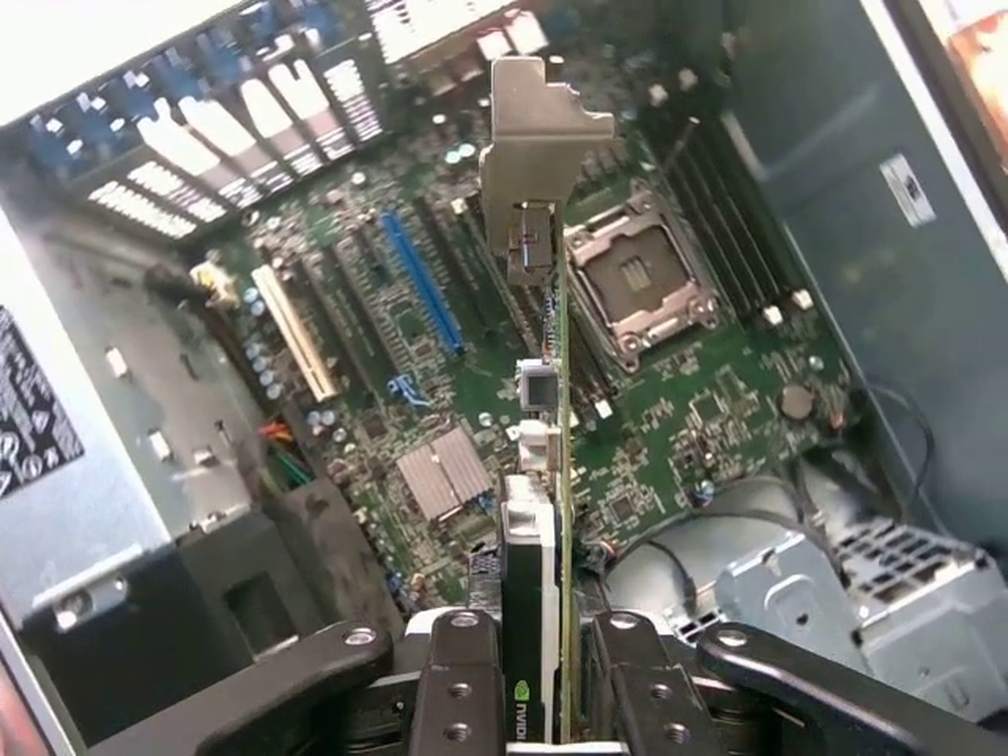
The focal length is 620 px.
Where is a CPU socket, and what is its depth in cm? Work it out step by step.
Pixel: (646, 287)
Opposite edges: (603, 214), (674, 335)
Size in pixels = sqrt((674 - 603)**2 + (335 - 214)**2) = 140 px
Real size ~ 8.4 cm
Depth = focal length * real size / size in pixels = 620 * 8.4 / 140 = 37.2 cm
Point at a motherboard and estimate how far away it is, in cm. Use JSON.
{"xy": [383, 323], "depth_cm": 37.4}
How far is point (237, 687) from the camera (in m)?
0.084
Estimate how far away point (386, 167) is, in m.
0.375
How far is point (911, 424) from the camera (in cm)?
34.7
